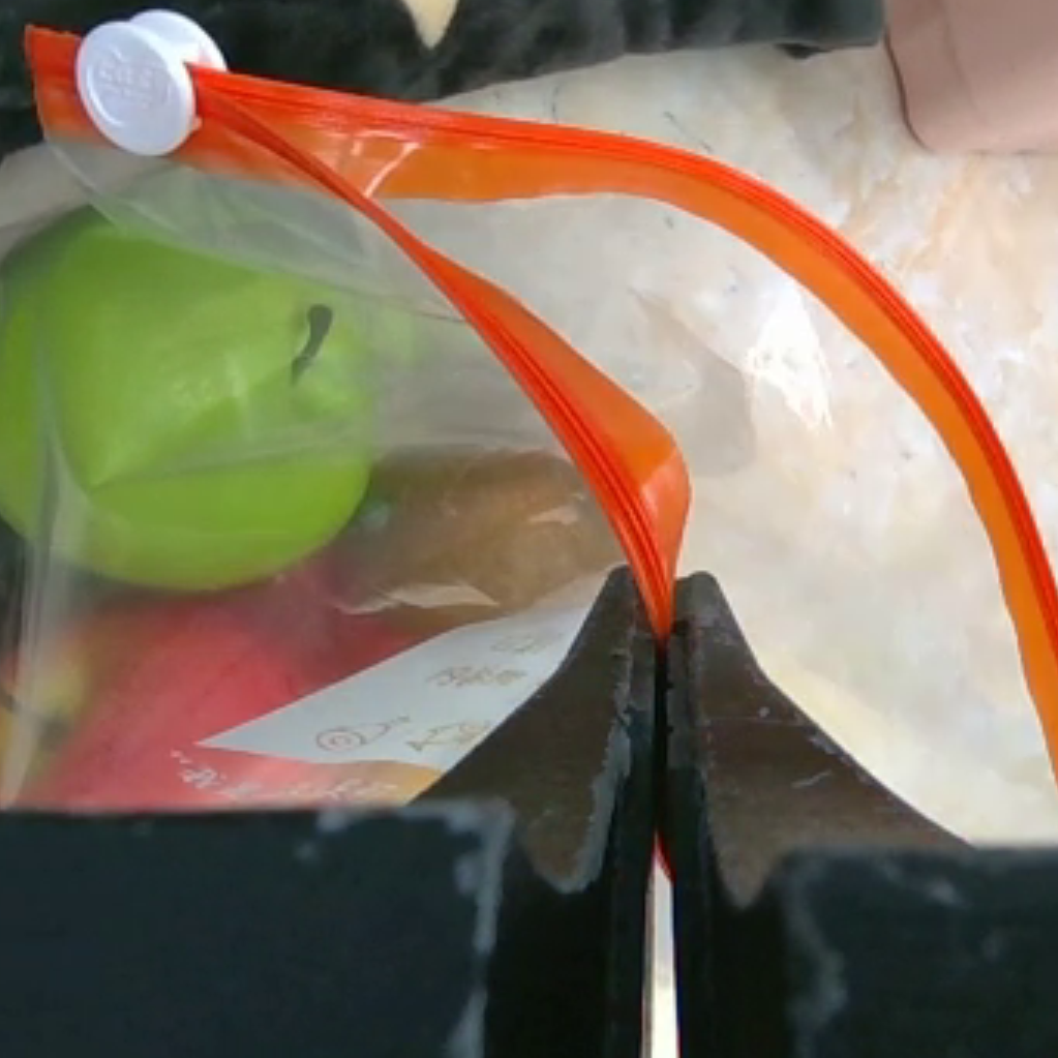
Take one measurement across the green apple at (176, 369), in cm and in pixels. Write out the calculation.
True size: about 6.1 cm
Opposite edges: (110, 576), (213, 257)
Size in the image = sqrt((213 - 110)^2 + (576 - 257)^2) = 335 px
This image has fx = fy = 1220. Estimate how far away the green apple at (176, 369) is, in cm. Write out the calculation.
Distance = focal length * true size / size in the image = 1220 * 6.1 / 335 = 22.2 cm
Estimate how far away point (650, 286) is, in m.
0.432
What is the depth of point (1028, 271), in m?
0.548
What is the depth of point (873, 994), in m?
0.031
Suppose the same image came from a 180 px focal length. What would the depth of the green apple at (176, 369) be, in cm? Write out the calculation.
Distance = focal length * true size / size in the image = 180 * 6.1 / 335 = 3.3 cm
